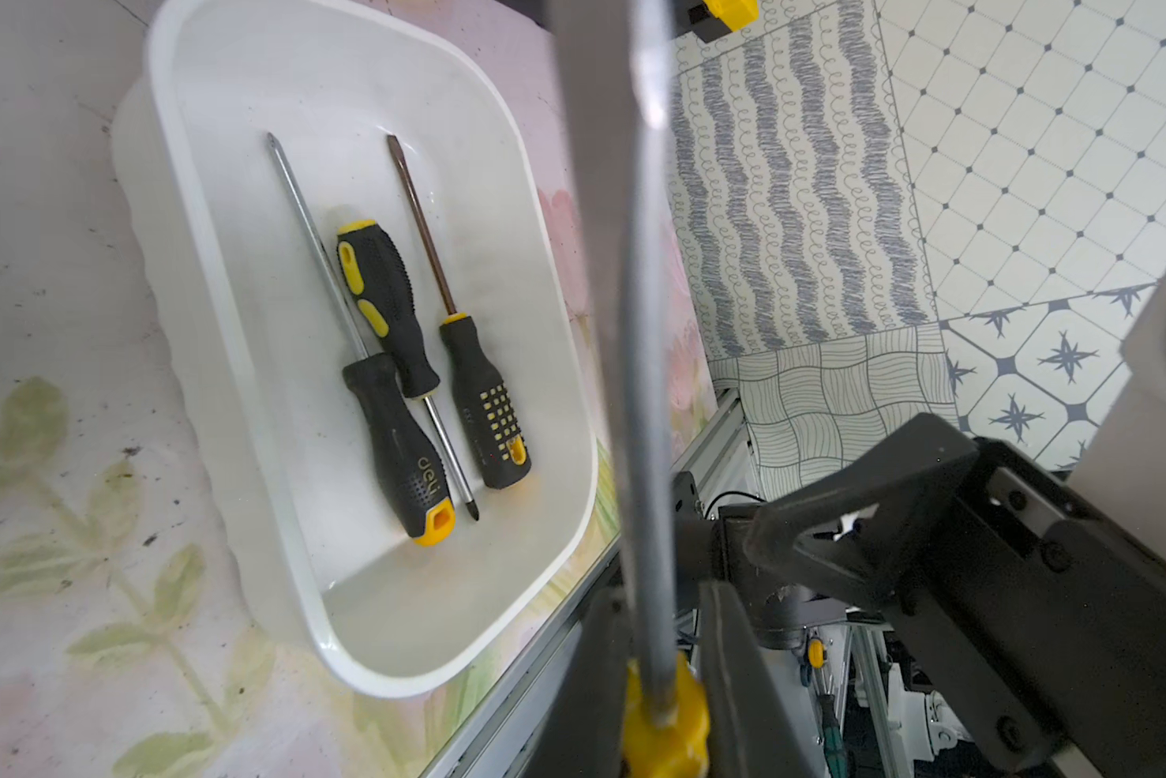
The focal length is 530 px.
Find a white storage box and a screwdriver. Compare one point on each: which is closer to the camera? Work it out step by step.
White storage box: at (264, 55), depth ≈ 21.7 cm
Screwdriver: at (479, 391), depth ≈ 29.3 cm
Depths: 21.7 < 29.3
Closer: white storage box
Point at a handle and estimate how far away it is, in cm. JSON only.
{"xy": [374, 272], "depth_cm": 24.7}
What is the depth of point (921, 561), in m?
0.182
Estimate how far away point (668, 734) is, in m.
0.072
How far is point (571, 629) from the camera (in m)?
0.354
